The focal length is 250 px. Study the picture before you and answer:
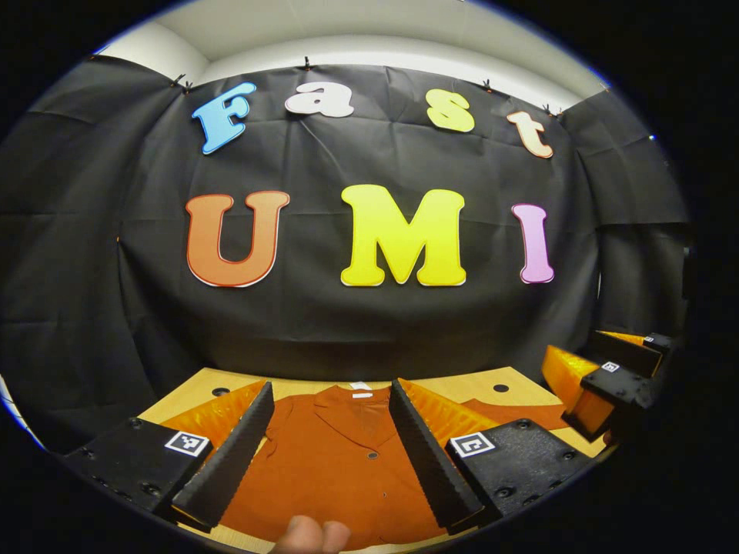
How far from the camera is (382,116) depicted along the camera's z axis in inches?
25.09

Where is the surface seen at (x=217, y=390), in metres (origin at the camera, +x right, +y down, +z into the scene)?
(-0.430, 0.378, 0.542)

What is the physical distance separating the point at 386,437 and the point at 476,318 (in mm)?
448

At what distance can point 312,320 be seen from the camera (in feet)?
2.038

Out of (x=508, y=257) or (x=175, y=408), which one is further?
(x=508, y=257)

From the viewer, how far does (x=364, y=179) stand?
0.630m

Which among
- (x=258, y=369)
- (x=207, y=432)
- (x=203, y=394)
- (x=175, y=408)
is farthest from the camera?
(x=258, y=369)

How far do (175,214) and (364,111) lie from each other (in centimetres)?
69.6

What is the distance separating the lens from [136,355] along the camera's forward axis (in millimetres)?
499

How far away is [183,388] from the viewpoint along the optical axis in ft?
1.640

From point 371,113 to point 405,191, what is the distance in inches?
13.32

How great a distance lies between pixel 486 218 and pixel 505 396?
0.600 m

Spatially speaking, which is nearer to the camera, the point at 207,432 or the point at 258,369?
the point at 207,432

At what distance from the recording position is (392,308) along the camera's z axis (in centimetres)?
62.9

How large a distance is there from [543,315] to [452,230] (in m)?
0.528

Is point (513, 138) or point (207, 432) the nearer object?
point (207, 432)

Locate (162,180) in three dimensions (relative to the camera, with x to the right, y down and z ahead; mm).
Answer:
(-651, -367, 520)

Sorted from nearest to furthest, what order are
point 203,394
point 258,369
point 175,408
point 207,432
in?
point 207,432
point 175,408
point 203,394
point 258,369

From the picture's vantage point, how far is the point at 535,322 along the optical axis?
0.737m

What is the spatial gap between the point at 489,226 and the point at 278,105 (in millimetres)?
802

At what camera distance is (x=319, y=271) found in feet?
2.011

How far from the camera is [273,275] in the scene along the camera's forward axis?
1.981 ft

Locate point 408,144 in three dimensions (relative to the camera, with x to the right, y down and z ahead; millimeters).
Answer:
(132, -458, 647)
